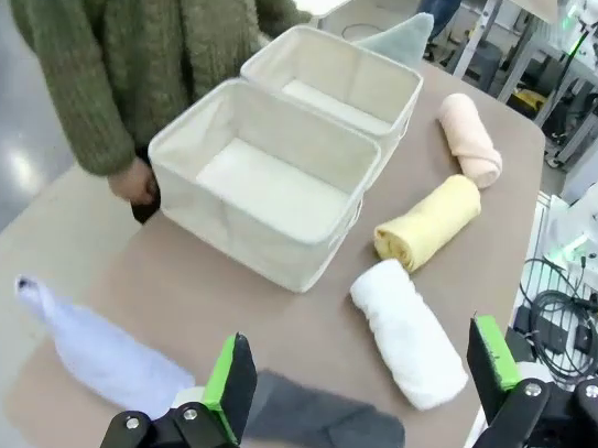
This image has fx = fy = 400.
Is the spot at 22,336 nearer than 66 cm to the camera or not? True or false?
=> False.
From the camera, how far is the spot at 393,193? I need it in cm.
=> 71.4 cm.
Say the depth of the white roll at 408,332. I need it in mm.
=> 495 mm.
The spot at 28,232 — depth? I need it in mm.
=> 1497 mm.
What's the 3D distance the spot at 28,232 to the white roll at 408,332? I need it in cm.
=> 168.6 cm.
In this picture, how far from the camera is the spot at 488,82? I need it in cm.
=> 242.8 cm.
